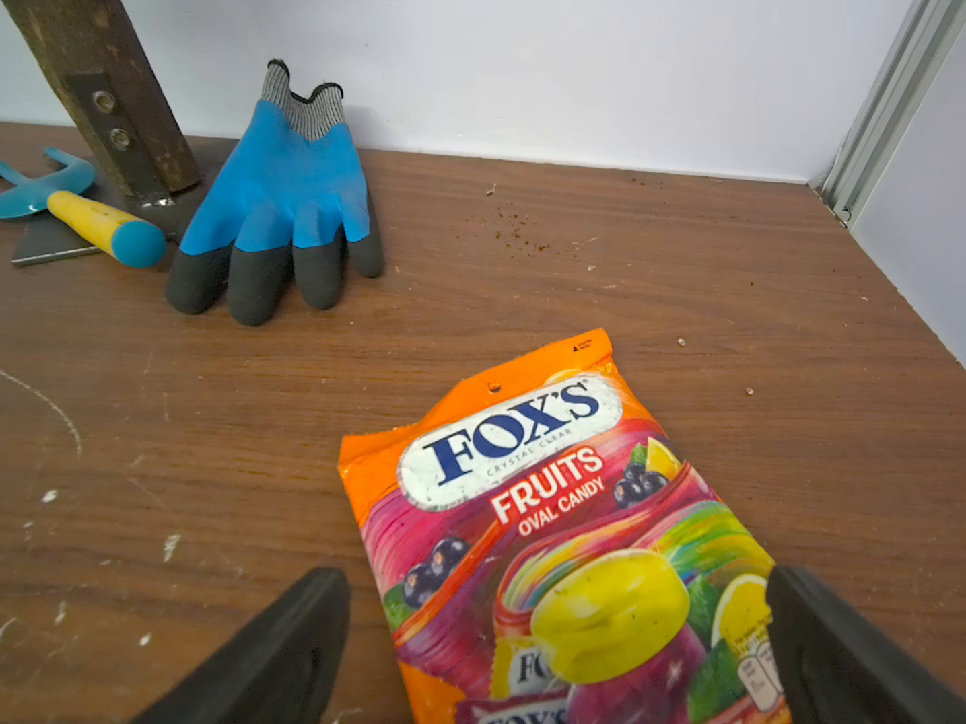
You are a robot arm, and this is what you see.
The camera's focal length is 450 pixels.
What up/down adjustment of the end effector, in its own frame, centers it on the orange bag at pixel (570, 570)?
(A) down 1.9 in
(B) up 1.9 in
A
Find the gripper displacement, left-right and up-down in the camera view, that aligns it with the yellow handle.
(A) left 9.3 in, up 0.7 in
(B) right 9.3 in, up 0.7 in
A
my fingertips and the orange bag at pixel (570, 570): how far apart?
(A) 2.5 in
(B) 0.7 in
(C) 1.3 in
A
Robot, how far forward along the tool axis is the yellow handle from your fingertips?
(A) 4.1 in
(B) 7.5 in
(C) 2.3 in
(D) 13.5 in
B
